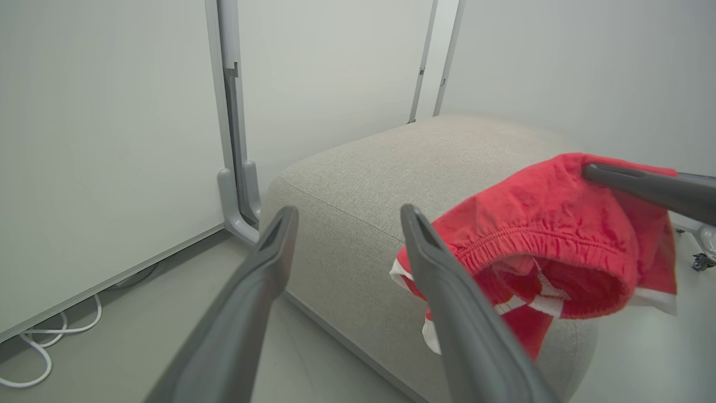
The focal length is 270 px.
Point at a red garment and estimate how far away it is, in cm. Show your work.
Pixel: (560, 244)
Endpoints: (541, 162), (596, 316)
Size in pixels = sqrt((596 - 541)^2 + (316 - 162)^2) = 164 px
Physical size ≈ 10.1 cm
Distance from the camera = focal length * physical size / size in pixels = 270 * 10.1 / 164 = 16.6 cm
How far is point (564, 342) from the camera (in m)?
0.289
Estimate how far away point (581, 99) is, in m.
1.025
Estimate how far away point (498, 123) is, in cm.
99.1
